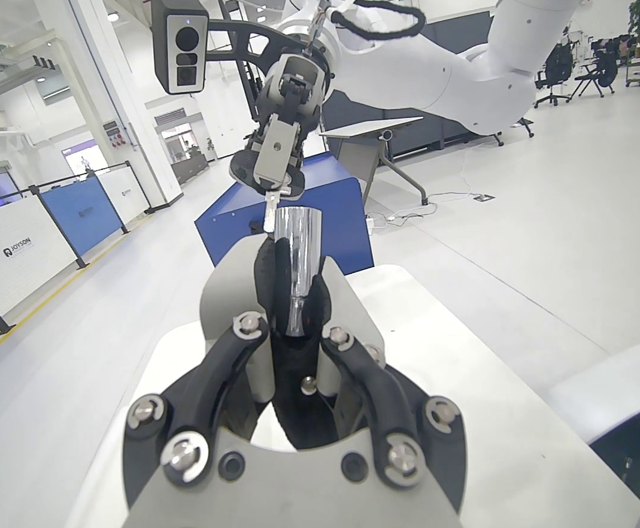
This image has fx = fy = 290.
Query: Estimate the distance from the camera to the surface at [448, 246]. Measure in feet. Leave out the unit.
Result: 6.3
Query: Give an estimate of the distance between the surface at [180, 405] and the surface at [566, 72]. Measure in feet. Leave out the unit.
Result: 24.5
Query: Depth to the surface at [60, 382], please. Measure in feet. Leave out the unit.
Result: 5.1
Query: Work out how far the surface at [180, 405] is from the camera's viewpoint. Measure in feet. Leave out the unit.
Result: 0.2
